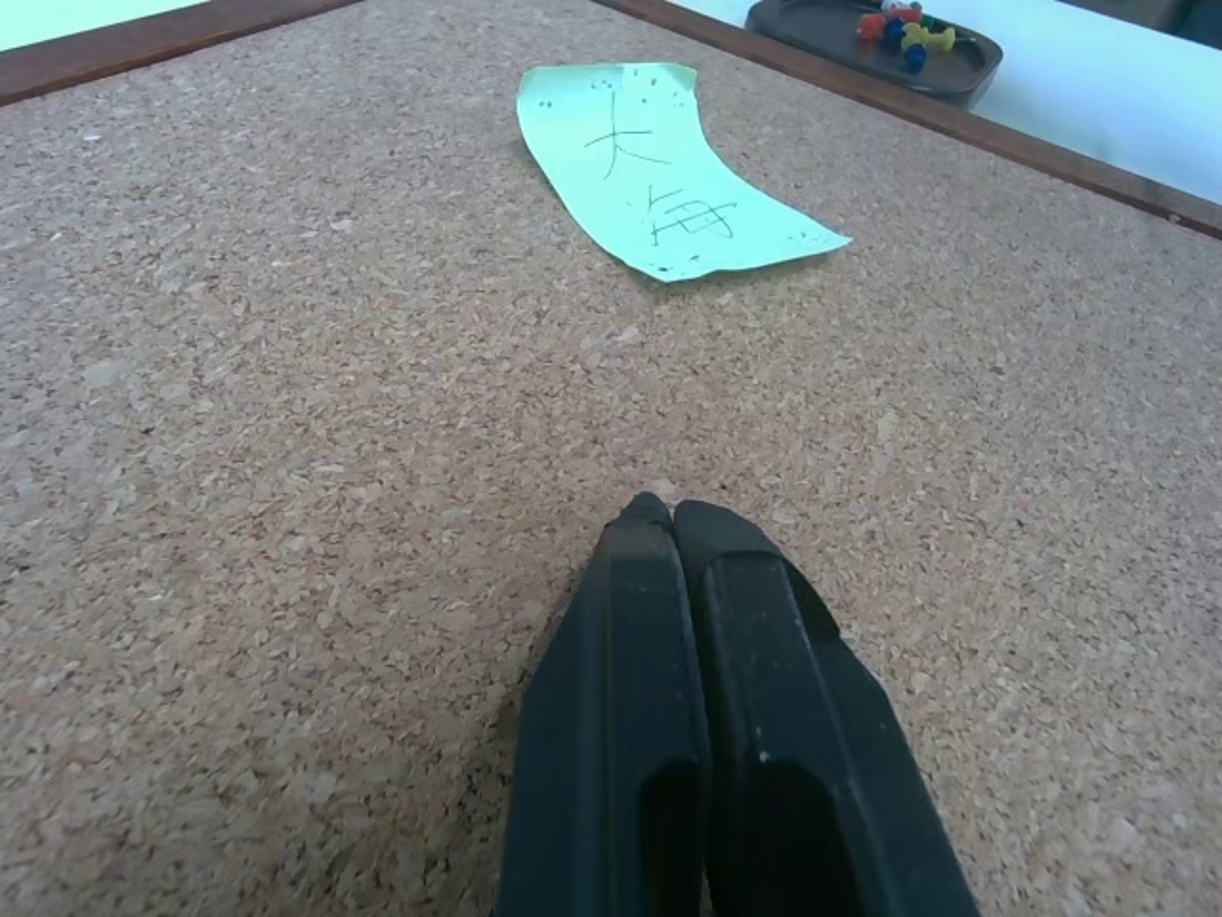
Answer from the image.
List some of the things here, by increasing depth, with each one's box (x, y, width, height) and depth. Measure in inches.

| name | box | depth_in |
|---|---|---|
| cork board | [0, 0, 1222, 917] | 4.5 |
| green sticky note | [517, 63, 333, 218] | 7.1 |
| colorful push pin | [903, 44, 25, 31] | 10.8 |
| colorful push pin | [899, 23, 29, 29] | 11.2 |
| colorful push pin | [882, 19, 21, 34] | 11.3 |
| colorful push pin | [922, 27, 35, 26] | 11.4 |

